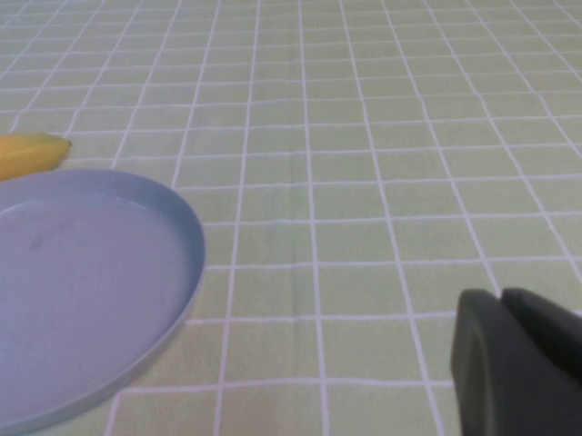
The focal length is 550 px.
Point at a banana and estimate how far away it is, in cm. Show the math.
Pixel: (27, 153)
Edges: (34, 134), (35, 172)
Span in the image = sqrt((35 - 34)**2 + (172 - 134)**2) = 38 px
Physical span ~ 2.6 cm
Depth = focal length * physical span / span in the image = 550 * 2.6 / 38 = 37.6 cm
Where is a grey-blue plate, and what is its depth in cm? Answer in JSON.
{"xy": [102, 247], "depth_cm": 33.9}
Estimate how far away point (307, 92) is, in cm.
48.8
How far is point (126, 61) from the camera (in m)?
0.550
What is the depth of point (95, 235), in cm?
34.8
